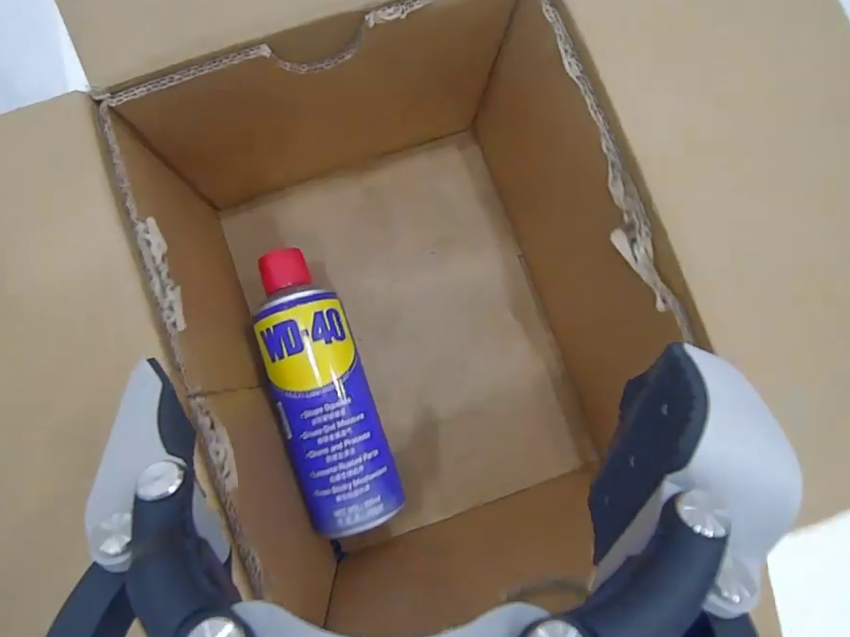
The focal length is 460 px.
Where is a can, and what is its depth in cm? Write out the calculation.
Position in the image: (319, 388)
Edges: (273, 252), (366, 531)
Apparent span = √((366 − 273)² + (531 − 252)²) = 294 px
Physical span ≈ 19.4 cm
Distance = focal length × physical span ÷ apparent span = 460 × 19.4 ÷ 294 = 30.4 cm
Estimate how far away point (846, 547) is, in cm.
37.8
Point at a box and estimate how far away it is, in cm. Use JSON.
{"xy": [720, 183], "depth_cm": 20.8}
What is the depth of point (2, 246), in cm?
19.3
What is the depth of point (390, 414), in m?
0.356
